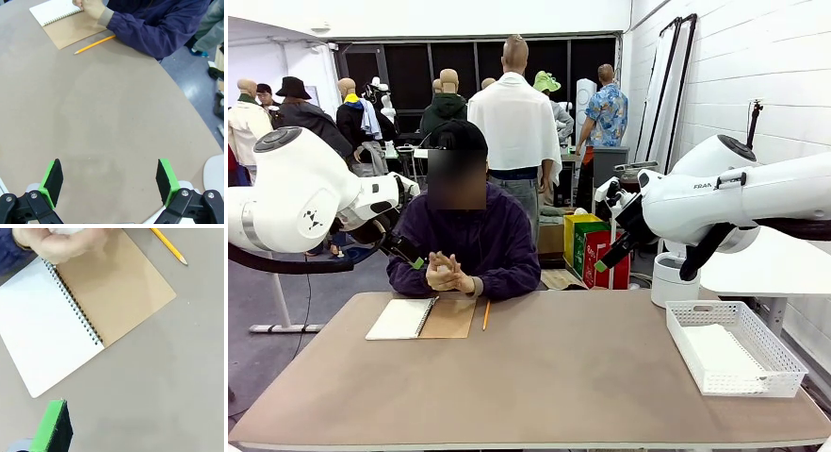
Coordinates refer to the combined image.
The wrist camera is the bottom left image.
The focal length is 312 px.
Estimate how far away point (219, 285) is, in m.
0.46
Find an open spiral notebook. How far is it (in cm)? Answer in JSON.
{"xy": [55, 323], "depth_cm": 49.9}
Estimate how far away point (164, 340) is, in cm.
45.6
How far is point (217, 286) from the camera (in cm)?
46.1
